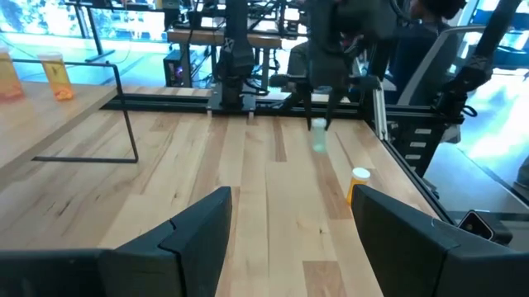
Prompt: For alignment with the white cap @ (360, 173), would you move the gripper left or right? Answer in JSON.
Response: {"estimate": "right"}

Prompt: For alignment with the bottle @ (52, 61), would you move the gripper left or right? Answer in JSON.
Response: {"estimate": "left"}

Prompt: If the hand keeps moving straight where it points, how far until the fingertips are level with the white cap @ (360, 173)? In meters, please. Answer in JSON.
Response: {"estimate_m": 0.28}

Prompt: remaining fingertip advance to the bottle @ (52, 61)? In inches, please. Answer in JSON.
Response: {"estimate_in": 10}

